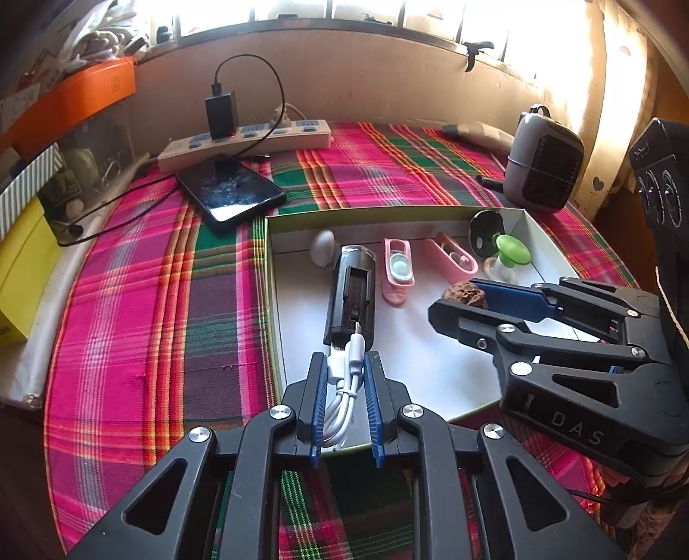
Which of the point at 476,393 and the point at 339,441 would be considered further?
the point at 476,393

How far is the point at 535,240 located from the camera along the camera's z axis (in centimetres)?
20.4

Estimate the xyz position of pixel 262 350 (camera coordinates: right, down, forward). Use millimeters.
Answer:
(-48, 34, 149)

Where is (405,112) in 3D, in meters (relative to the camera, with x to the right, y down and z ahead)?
(0.128, -0.382, 0.457)

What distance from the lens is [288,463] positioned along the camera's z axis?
66 millimetres

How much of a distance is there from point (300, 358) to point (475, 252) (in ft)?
0.535

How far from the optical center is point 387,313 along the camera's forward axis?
6.65 inches

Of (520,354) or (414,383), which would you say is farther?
(414,383)

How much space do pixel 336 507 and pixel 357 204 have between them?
235 millimetres

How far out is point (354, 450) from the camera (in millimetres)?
113

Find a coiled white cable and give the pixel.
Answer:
(344, 383)

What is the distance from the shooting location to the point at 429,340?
0.159 meters

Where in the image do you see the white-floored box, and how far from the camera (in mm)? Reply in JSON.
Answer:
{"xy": [387, 213], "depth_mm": 186}

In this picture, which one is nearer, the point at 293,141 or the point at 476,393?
the point at 476,393

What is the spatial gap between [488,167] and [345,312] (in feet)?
1.312

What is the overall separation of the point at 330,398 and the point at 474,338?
0.072 meters

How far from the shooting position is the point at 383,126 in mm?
429

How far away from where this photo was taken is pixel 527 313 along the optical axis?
12.4 centimetres

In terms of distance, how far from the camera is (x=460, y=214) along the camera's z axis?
20.2 cm
